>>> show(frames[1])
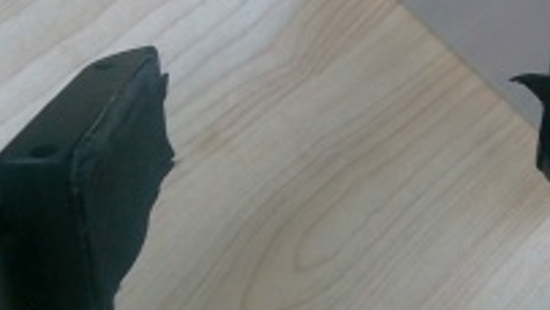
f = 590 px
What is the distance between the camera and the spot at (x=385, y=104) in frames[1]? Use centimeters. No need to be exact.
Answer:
21 centimetres
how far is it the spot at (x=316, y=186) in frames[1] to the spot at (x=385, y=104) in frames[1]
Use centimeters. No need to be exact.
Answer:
4 centimetres
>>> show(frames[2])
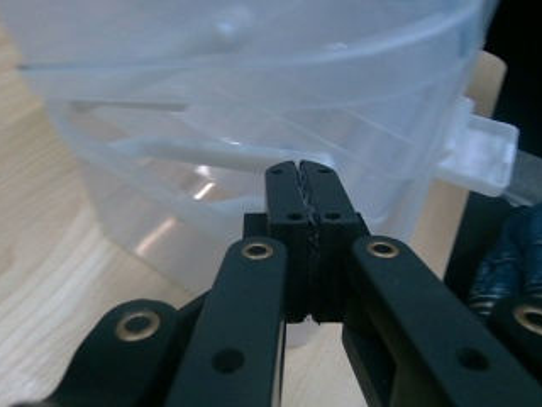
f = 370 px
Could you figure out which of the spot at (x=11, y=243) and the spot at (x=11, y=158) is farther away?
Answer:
The spot at (x=11, y=158)
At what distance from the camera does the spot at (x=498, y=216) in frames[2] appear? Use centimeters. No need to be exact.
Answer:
38 centimetres
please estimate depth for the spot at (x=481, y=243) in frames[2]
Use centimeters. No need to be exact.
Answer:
36 centimetres
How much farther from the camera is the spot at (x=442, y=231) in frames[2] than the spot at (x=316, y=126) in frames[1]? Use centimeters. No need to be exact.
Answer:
10 centimetres
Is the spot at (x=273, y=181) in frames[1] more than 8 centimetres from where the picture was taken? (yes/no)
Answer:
Yes
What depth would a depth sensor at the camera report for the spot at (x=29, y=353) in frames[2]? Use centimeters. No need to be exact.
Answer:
20 centimetres
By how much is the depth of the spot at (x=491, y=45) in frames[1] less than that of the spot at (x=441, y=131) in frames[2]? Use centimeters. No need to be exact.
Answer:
4 centimetres
